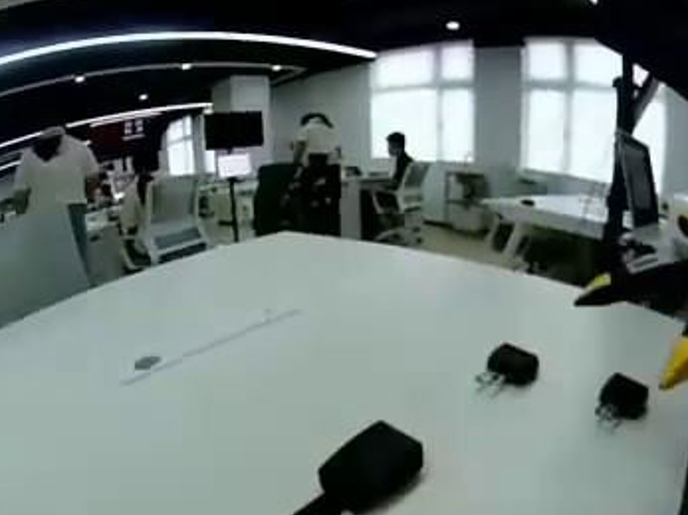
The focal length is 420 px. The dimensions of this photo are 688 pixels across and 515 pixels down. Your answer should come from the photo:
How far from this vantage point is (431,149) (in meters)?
5.311

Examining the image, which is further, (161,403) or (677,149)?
(677,149)

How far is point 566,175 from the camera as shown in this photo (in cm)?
419.1

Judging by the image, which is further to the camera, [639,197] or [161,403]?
[639,197]

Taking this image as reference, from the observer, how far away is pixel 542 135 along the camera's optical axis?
170.77 inches

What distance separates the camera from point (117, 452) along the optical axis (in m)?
0.327

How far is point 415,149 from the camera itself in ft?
17.954

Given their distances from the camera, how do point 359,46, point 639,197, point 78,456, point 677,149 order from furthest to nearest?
point 359,46
point 677,149
point 639,197
point 78,456

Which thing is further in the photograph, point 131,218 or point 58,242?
point 131,218

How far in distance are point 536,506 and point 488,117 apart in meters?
5.107

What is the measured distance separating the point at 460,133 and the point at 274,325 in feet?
16.237

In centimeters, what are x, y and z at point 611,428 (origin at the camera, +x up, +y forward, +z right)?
(-15.2, 32.6, 26.5)

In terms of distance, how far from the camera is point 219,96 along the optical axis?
6389 mm

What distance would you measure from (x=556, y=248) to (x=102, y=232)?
294.4cm

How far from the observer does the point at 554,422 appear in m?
0.344

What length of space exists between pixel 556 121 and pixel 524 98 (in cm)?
47.2

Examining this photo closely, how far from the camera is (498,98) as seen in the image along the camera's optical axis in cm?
457.8

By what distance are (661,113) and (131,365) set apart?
15.023ft

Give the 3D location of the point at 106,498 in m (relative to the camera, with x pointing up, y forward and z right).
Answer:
(-0.187, 0.269, -0.207)

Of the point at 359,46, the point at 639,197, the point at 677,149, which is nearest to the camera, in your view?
the point at 639,197

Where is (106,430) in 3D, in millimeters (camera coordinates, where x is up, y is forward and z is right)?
(-163, 359, -252)

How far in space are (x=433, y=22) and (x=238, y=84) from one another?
3146 millimetres

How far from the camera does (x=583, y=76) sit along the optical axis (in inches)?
152.09
